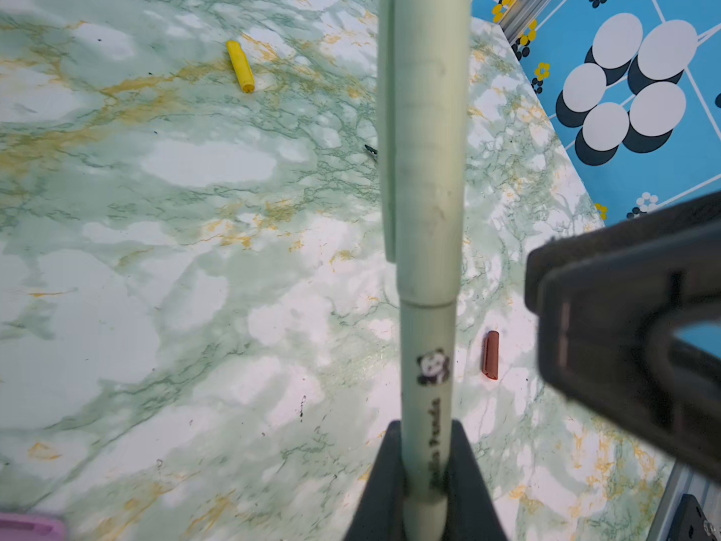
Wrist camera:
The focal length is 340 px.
<question>Point column 450, row 377 — depth?
1: 6.8 cm 2: 49.3 cm 3: 25.4 cm 4: 13.1 cm</question>
<answer>1</answer>
<question>camera to point column 107, row 320 distance pls
1: 4.9 cm 2: 10.3 cm 3: 21.8 cm</question>
<answer>3</answer>
<question>nearer the camera? point column 633, row 510 or point column 509, row 85
1: point column 633, row 510 2: point column 509, row 85</question>
<answer>1</answer>
<question>Any idea how far point column 487, row 272 is from point column 509, row 85?
1: 35.5 cm 2: 22.9 cm</question>
<answer>1</answer>
<question>I'd like the distance from the camera to point column 319, row 431.
1: 42.3 cm 2: 132.1 cm 3: 23.9 cm 4: 74.7 cm</question>
<answer>3</answer>
<question>Which has the larger depth value, point column 487, row 272 or point column 87, row 384?
1: point column 487, row 272 2: point column 87, row 384</question>
<answer>1</answer>
